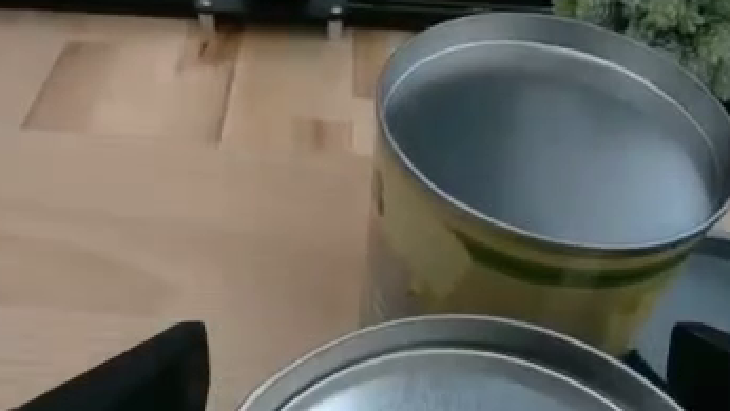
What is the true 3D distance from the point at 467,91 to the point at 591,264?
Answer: 4.6 cm
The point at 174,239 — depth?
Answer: 23.3 cm
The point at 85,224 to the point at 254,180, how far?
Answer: 6.0 cm
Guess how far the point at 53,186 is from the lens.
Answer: 24.6 cm
